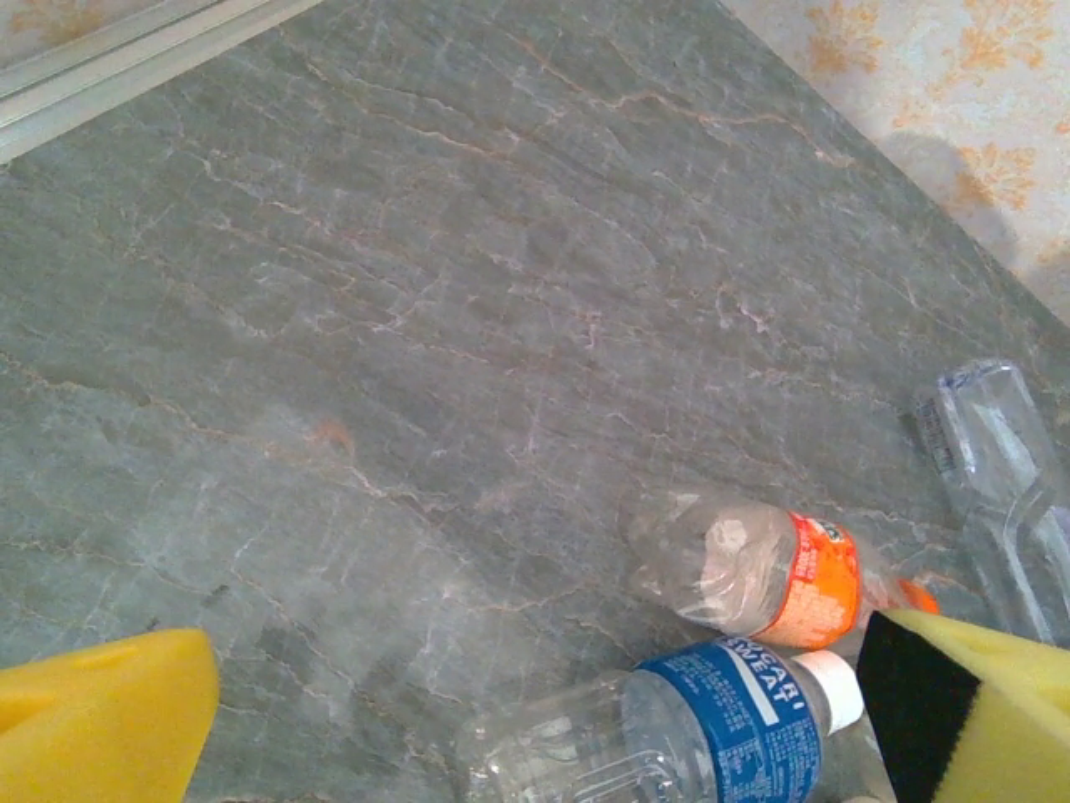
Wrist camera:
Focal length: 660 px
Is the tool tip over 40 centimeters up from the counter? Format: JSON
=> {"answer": false}
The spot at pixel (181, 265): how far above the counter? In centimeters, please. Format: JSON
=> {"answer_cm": 0}
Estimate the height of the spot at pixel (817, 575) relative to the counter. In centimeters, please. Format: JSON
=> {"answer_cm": 6}
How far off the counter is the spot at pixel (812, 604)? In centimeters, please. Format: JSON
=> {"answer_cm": 5}
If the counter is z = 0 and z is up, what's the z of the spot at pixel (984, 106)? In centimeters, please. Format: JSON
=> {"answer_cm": 6}
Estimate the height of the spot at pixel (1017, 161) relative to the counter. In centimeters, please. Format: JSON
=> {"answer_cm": 5}
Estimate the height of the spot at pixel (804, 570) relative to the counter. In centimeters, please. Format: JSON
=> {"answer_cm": 6}
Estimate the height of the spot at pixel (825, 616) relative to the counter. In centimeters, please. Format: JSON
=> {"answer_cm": 5}
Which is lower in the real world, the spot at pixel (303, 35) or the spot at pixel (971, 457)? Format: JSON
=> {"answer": "spot at pixel (303, 35)"}
